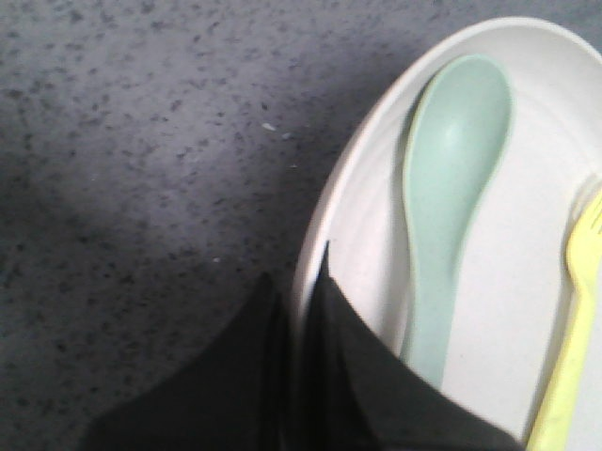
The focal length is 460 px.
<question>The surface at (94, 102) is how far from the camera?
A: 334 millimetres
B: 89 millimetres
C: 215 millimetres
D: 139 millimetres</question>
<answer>D</answer>
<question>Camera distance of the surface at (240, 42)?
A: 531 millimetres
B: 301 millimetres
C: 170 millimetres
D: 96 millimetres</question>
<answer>C</answer>
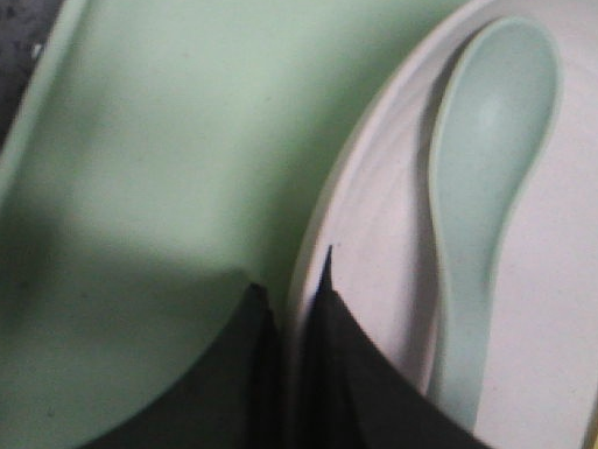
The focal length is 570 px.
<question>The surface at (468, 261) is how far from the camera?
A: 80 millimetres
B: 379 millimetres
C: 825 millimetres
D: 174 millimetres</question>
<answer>D</answer>
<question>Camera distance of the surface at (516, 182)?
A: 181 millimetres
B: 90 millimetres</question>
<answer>A</answer>
